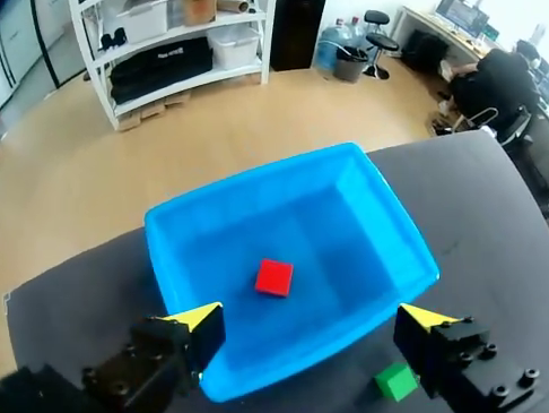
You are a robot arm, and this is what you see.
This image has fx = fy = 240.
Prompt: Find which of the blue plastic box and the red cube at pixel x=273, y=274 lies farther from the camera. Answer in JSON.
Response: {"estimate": "blue plastic box"}

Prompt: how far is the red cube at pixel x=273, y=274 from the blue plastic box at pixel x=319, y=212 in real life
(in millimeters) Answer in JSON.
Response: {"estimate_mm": 101}

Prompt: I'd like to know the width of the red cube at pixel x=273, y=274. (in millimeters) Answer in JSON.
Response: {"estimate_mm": 30}

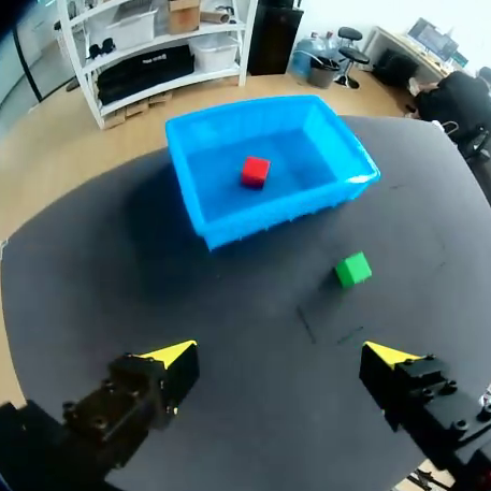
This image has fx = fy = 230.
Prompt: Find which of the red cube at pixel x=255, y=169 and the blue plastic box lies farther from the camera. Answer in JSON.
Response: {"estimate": "blue plastic box"}

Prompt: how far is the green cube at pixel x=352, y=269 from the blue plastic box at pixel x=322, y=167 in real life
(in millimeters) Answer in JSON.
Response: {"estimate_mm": 167}

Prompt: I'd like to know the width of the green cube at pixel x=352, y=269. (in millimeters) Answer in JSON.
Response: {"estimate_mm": 40}

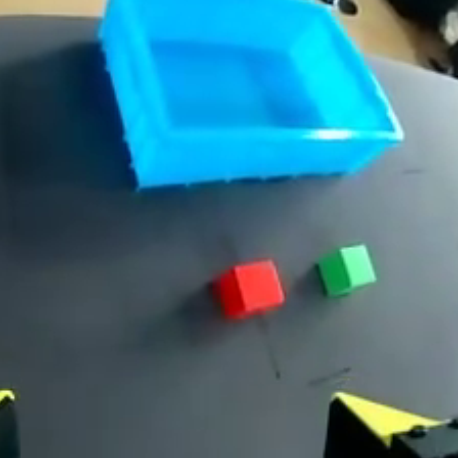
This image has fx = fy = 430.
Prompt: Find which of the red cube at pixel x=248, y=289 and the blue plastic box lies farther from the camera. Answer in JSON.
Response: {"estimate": "blue plastic box"}

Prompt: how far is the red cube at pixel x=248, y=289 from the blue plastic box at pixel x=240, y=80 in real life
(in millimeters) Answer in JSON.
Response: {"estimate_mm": 209}

